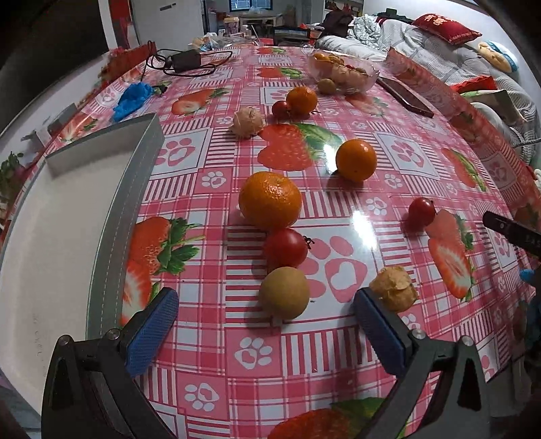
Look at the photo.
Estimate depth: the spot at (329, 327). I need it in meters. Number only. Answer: 0.103
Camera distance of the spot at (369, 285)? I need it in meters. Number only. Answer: 0.107
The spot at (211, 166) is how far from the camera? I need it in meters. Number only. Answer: 0.165
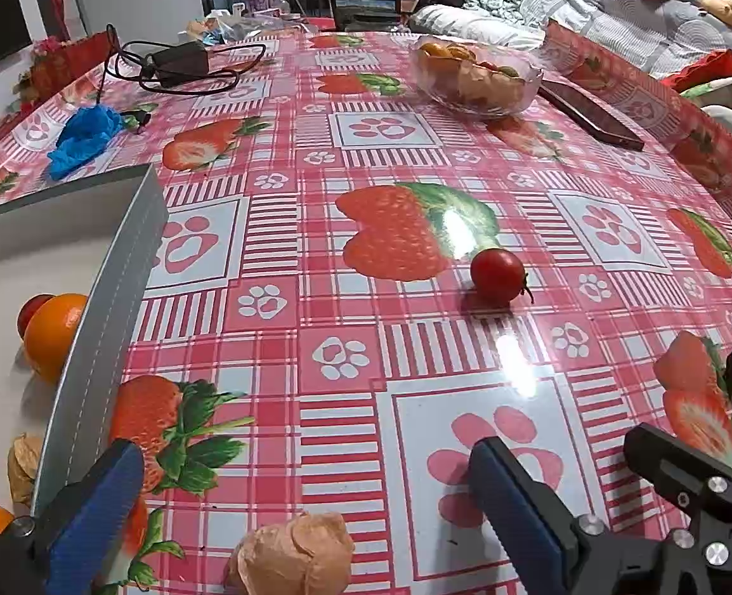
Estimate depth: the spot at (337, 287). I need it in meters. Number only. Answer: 0.160
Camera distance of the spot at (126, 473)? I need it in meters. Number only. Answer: 0.083
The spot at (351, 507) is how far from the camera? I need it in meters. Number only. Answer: 0.102
